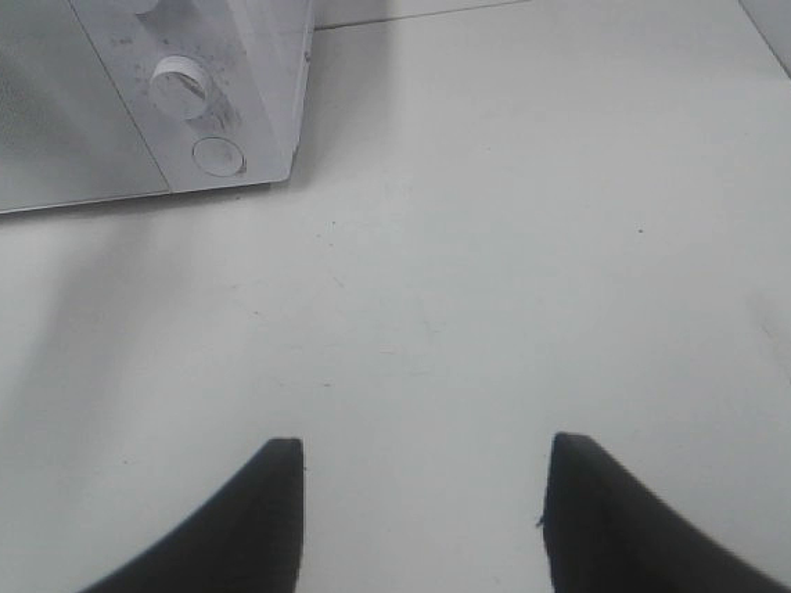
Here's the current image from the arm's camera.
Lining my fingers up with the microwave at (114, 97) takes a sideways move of 20 cm to the left.
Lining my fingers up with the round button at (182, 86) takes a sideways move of 15 cm to the left.
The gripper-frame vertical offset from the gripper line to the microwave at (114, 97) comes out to 4 cm up.
